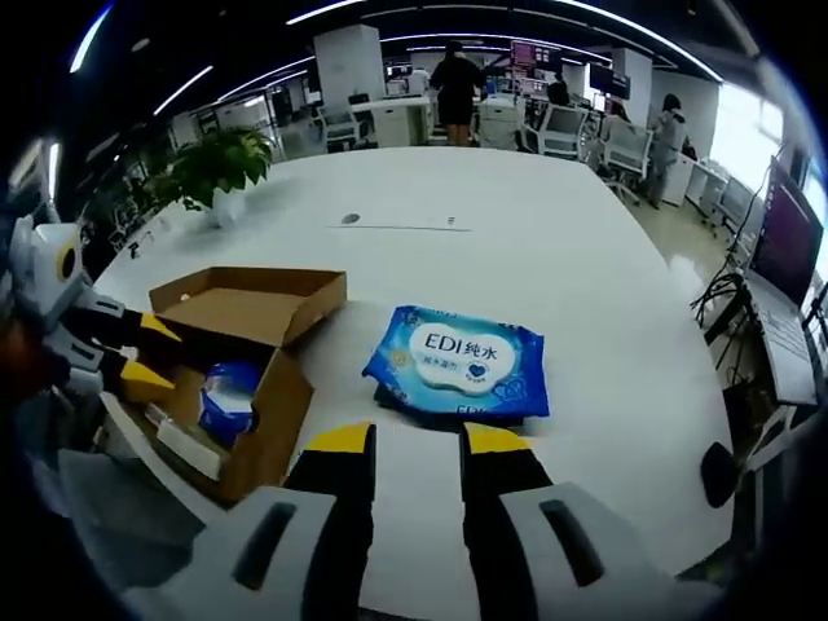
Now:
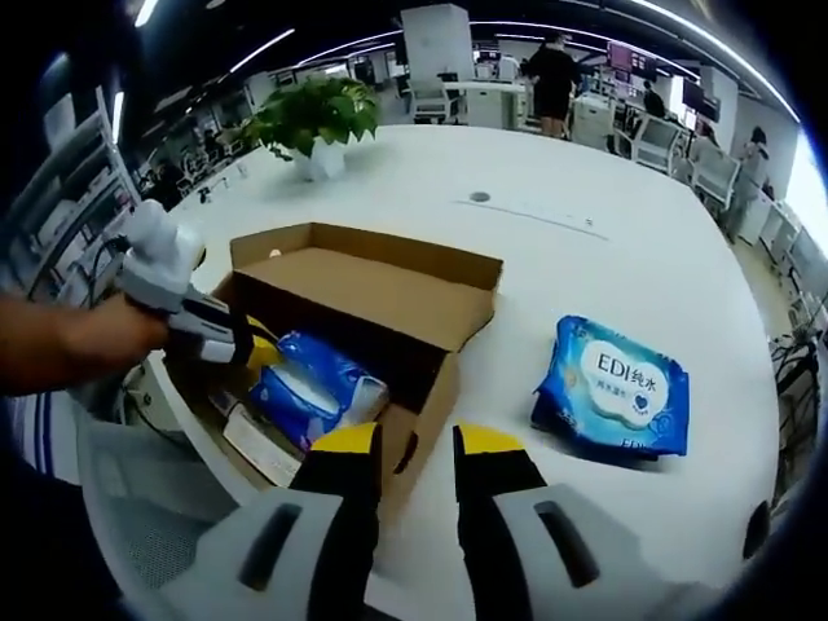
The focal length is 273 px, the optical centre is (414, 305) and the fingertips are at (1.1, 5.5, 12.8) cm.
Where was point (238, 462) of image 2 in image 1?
[177, 465]
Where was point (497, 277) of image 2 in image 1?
[325, 285]
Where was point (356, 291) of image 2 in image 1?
[231, 316]
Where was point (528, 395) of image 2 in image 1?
[363, 378]
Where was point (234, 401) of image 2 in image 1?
[165, 416]
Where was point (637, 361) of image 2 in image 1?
[473, 334]
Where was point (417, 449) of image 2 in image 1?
[261, 422]
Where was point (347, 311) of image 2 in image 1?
[222, 331]
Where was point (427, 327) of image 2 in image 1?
[267, 332]
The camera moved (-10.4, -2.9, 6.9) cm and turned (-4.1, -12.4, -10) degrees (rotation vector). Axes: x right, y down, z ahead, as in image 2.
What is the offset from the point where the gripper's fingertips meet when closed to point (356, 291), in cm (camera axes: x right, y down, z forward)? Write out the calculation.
Same point in image 1: (231, 316)
Lens distortion: too large to triangulate
Depth by eye ≈ 26.5 cm
Right of the camera ≈ -5.8 cm
Down from the camera ≈ -1.4 cm
From the fingertips = (right, down, depth) − fingertips = (-5.8, -1.4, 26.5) − (1.1, 5.5, 12.8) = (-6.9, -6.9, 13.7) cm
Between the fingers? no
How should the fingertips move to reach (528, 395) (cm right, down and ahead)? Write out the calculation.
Same point in image 1: (363, 378)
Lens distortion: too large to triangulate
Depth by eye ≈ 23.9 cm
Right of the camera ≈ 11.0 cm
Down from the camera ≈ 8.7 cm
From the fingertips = (right, down, depth) − fingertips = (11.0, 8.7, 23.9) − (1.1, 5.5, 12.8) = (9.9, 3.2, 11.1) cm
Between the fingers? no
